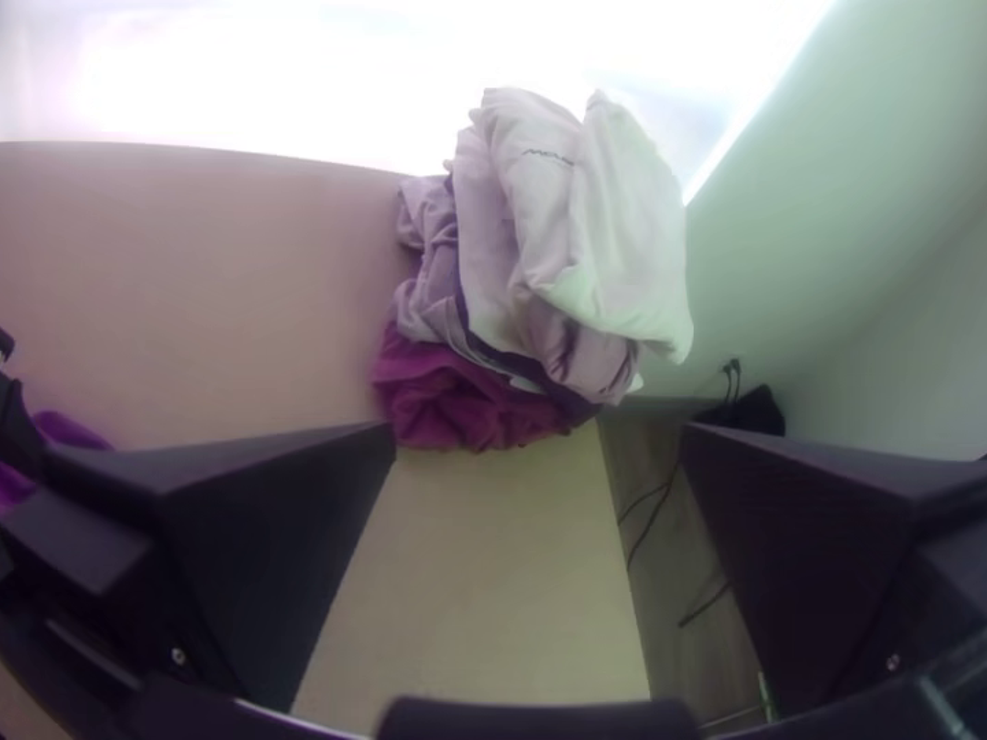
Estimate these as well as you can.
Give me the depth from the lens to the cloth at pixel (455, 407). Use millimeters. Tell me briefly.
The depth is 382 mm.
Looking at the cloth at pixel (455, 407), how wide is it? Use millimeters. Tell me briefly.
That'd be about 75 mm.
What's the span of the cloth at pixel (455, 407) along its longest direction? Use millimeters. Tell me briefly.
That's around 147 mm.
